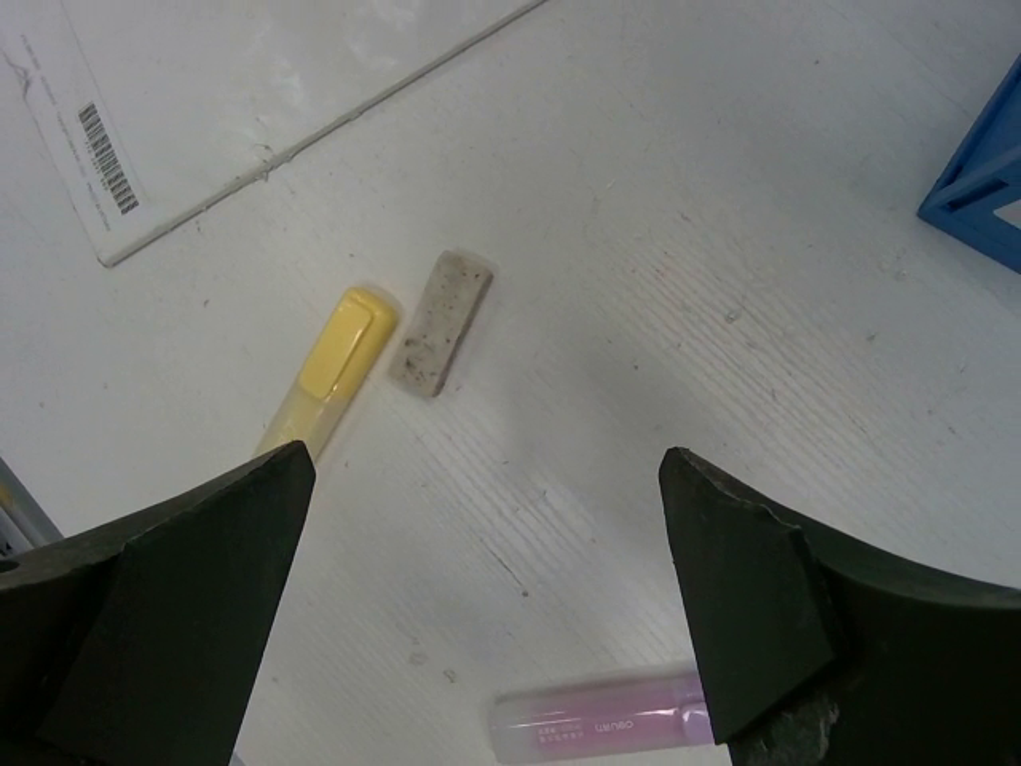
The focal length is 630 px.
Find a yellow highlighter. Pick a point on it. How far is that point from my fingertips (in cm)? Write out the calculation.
Where the fingertips would meet: at (484, 462), depth: about 14.9 cm
Yellow highlighter: at (356, 334), depth: about 24.1 cm
Forward = object depth - fingertip depth = 24.1 - 14.9 = 9.2 cm
Right of the fingertips: about -5.3 cm
Down from the fingertips: about -3.9 cm
Straight-line distance = sqrt(forward^2 + right^2 + down^2) = sqrt(9.2^2 + (-5.3)^2 + (-3.9)^2) = 11.3 cm
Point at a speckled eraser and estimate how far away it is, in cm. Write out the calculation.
Location: (458, 280)
Edge pixels: (409, 390), (470, 256)
Apparent size = sqrt((470 - 409)^2 + (390 - 256)^2) = 147 px
Physical size: about 5.6 cm
Distance = focal length * physical size / apparent size = 630 * 5.6 / 147 = 24.0 cm
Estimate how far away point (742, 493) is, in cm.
11.2
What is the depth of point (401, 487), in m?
0.257
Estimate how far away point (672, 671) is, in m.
0.236
